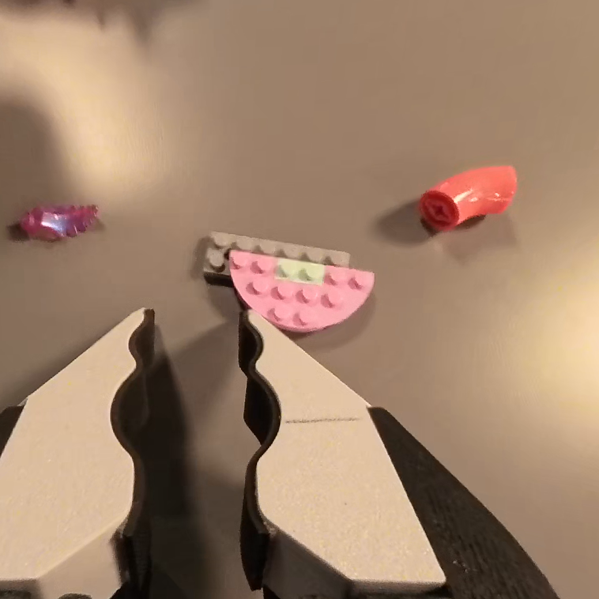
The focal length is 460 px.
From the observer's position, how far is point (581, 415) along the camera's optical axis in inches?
6.43

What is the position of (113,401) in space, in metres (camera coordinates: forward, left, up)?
(0.088, 0.039, -0.022)

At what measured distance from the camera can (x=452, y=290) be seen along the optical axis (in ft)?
0.574

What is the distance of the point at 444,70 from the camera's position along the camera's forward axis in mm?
218

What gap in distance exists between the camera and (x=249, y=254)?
0.160m

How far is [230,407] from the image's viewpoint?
5.62 inches

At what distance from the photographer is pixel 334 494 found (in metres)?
0.075

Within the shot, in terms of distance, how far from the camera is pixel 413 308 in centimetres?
16.9

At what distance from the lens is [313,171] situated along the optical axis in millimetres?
187

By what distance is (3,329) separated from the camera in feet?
0.454
